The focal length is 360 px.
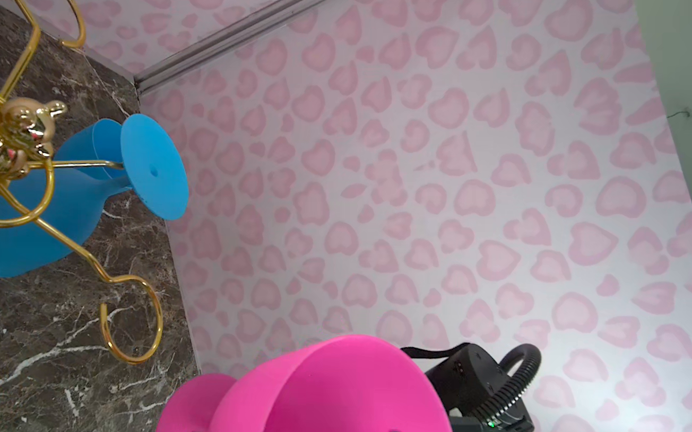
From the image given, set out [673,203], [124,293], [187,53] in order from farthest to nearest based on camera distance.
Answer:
1. [187,53]
2. [673,203]
3. [124,293]

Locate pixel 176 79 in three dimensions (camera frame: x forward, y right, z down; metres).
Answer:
(0.821, -0.404, -0.300)

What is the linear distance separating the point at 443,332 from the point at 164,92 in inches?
31.60

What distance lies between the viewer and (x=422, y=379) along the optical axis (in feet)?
0.527

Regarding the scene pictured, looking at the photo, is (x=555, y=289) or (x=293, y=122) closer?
(x=555, y=289)

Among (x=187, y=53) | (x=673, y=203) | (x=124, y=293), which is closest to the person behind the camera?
(x=124, y=293)

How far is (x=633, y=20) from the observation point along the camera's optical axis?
2.335ft

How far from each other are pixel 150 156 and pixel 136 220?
1.548ft

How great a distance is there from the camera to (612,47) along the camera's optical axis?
0.714 metres

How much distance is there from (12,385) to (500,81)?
875mm

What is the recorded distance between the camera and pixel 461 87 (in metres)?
0.744

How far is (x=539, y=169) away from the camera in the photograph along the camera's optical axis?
2.375 feet

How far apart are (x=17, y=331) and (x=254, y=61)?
64.9cm

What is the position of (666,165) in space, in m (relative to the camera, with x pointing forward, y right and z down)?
(0.698, 0.528, -0.073)

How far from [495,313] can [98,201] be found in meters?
0.686

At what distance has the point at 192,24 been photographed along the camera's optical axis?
2.385ft

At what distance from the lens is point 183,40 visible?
2.485 feet

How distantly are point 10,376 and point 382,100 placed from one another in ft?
2.390

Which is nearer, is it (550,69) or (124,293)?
(124,293)

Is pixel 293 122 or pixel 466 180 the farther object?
pixel 293 122

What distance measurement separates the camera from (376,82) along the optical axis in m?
0.763

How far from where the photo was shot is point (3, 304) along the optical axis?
1.202 ft

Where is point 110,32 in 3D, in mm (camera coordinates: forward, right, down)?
(660, -458, -333)
